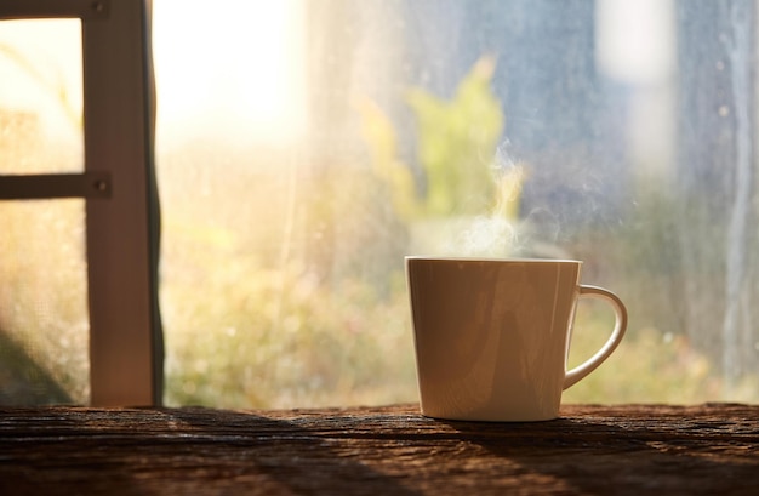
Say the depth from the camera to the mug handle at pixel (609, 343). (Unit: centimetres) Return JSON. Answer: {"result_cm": 79.9}
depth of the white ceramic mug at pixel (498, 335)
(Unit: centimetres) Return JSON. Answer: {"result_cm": 75.5}
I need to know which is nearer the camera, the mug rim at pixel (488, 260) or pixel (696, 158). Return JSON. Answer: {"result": "mug rim at pixel (488, 260)"}
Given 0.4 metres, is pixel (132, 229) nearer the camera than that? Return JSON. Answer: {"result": false}
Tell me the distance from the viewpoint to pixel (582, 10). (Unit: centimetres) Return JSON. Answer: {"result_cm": 118.0}
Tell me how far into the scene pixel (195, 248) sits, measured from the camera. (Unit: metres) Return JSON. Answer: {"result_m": 1.167}
